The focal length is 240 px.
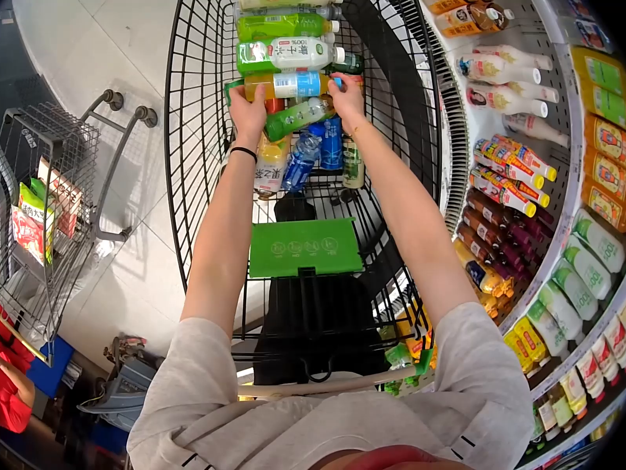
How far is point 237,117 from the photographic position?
0.416 meters

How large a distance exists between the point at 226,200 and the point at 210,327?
0.191 m

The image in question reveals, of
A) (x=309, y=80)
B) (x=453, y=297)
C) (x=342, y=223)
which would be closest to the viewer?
(x=453, y=297)

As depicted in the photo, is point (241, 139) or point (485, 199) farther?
point (485, 199)

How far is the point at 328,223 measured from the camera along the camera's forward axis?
0.625 meters

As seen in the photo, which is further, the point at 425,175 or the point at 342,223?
the point at 425,175

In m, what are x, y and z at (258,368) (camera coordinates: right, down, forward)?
(-0.130, 0.333, 0.523)

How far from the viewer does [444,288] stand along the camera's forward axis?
262mm

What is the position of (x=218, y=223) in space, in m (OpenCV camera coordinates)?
(-0.137, -0.017, 0.331)

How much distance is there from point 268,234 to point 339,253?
0.180 m

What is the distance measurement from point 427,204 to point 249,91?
41.2 centimetres

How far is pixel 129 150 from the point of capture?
91.0cm

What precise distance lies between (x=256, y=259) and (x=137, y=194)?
99.6 centimetres

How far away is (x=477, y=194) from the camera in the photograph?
717 mm

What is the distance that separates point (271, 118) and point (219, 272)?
1.189ft

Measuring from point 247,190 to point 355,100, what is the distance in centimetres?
27.9

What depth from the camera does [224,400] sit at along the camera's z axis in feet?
0.698

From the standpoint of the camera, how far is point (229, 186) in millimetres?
360

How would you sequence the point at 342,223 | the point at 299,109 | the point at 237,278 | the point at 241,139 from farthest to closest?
1. the point at 342,223
2. the point at 299,109
3. the point at 241,139
4. the point at 237,278

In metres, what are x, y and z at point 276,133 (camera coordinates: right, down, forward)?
(-0.077, -0.227, 0.499)

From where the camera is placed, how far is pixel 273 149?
1.880ft

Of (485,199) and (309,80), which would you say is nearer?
(309,80)

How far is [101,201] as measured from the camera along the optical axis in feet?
2.217
